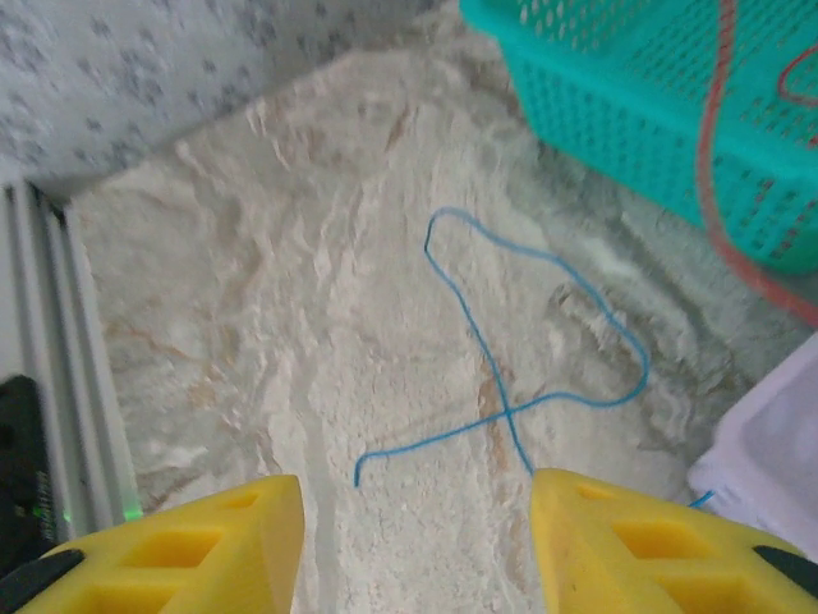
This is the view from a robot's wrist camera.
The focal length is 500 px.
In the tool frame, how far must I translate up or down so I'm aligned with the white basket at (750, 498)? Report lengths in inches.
The up/down offset of the white basket at (750, 498) from the tool axis, in the tool frame, is 2.0 inches down.
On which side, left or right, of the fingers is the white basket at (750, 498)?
The answer is right.
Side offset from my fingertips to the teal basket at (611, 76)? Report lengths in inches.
Roughly 3.5 inches right for the teal basket at (611, 76).
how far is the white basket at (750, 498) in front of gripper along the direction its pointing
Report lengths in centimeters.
The white basket at (750, 498): 4.7 centimeters.
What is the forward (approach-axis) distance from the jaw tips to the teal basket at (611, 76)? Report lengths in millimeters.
Estimated 176 millimeters.
